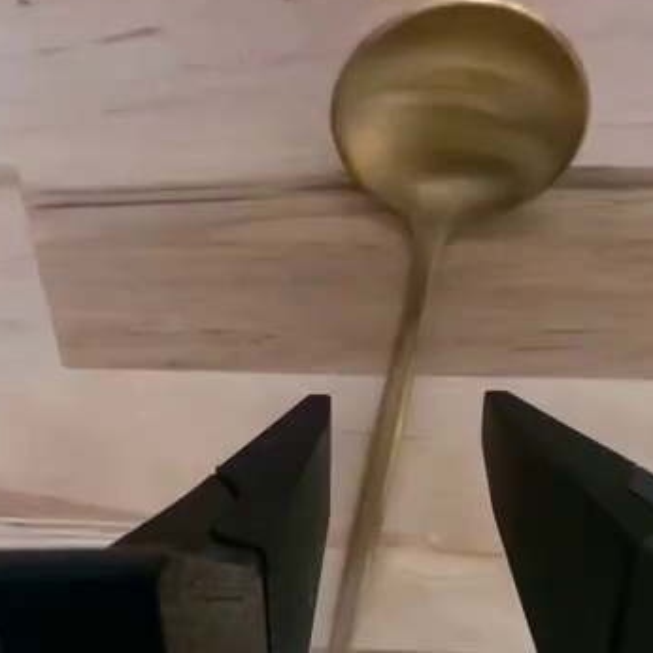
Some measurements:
> If I add a logo on one half, which half makes it overlap the gold spoon seen at (461, 97), left or right?
Right
> If detections are sorted by top-left-origin y in descending order, which comes first, the thin handle seen at (393, 427) or the gold spoon seen at (461, 97)?
The thin handle
